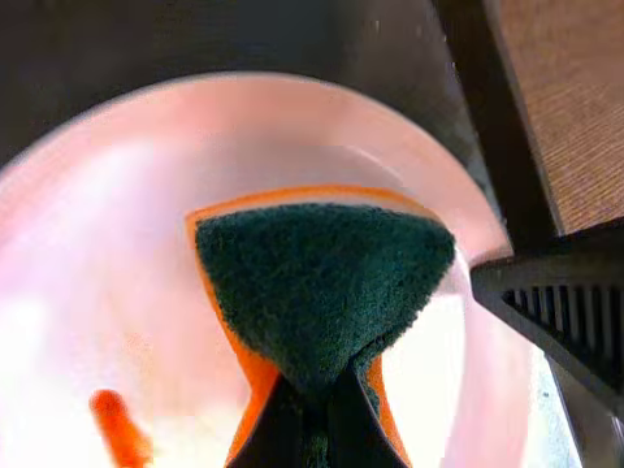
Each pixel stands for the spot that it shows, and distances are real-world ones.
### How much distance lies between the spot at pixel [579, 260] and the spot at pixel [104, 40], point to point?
15.7 cm

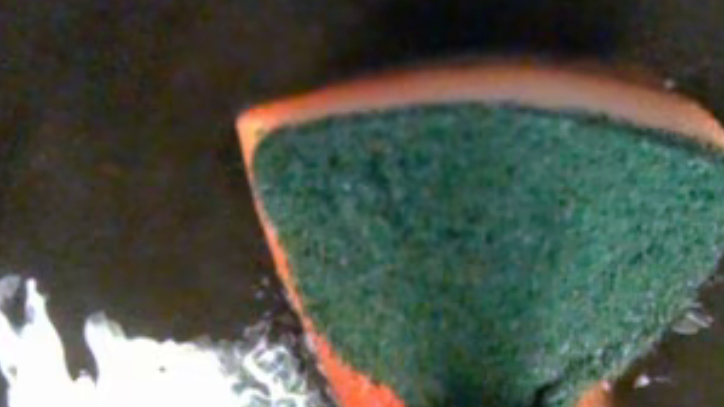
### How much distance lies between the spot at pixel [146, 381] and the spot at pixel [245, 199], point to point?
3.0 cm

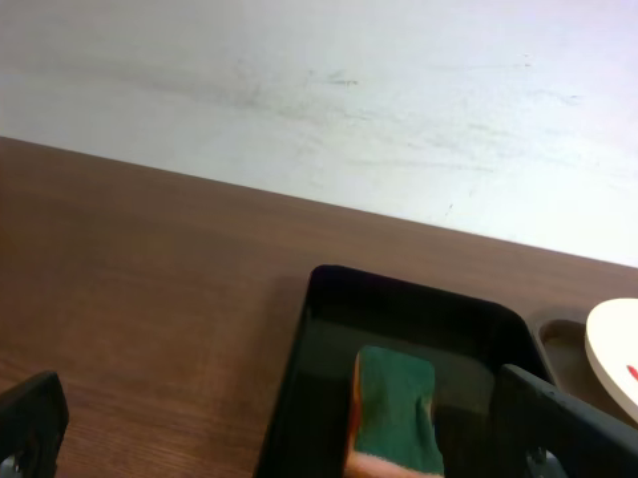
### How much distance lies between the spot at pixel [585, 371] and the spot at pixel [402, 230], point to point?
27.0 cm

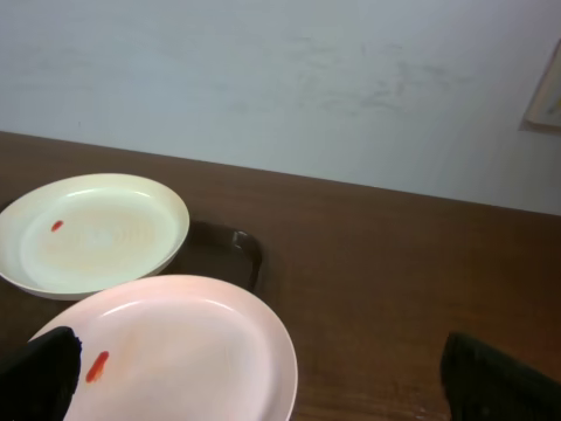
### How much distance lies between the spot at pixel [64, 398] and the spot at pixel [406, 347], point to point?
30.5 cm

